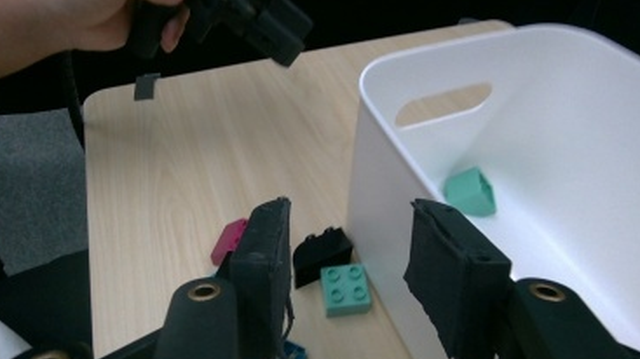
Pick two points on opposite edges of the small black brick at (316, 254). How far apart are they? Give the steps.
Actual span ~ 2.5 cm
Edge pixels: (307, 236), (323, 265)
Apparent span = sqrt((323 - 307)**2 + (265 - 236)**2) = 33 px
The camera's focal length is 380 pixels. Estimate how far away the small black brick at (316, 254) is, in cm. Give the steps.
Depth = focal length * actual span / apparent span = 380 * 2.5 / 33 = 28.8 cm
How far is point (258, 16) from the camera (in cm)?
27.4
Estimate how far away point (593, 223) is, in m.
0.285
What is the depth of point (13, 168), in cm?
116.3
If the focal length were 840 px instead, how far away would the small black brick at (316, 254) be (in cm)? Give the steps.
Depth = focal length * actual span / apparent span = 840 * 2.5 / 33 = 63.6 cm
